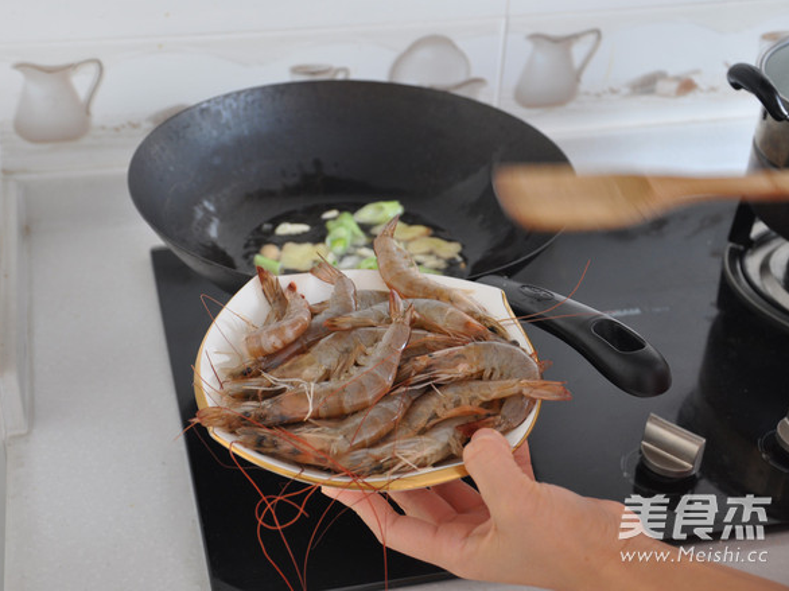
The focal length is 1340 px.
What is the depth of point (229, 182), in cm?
104.0
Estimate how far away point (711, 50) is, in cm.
117.2
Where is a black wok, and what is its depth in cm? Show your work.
Location: (358, 166)
Edges: (156, 129), (665, 364)
Size in the image = √((665 - 156)² + (364 - 129)²) = 561 px
Actual size ≈ 43.8 cm
Distance from the camera = focal length × actual size / size in the image = 1340 × 43.8 / 561 = 104.6 cm
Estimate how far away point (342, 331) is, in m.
0.798
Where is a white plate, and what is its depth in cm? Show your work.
Location: (318, 292)
Edges: (197, 354), (539, 403)
Size in the image = √((539 - 197)² + (403 - 354)²) = 345 px
Actual size ≈ 20.5 cm
Distance from the camera = focal length × actual size / size in the image = 1340 × 20.5 / 345 = 79.6 cm
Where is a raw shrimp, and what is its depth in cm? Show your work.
Location: (326, 391)
Edges: (205, 426), (407, 342)
Size in the image = √((407 - 205)² + (426 - 342)²) = 219 px
Actual size ≈ 12.4 cm
Distance from the camera = focal length × actual size / size in the image = 1340 × 12.4 / 219 = 75.9 cm
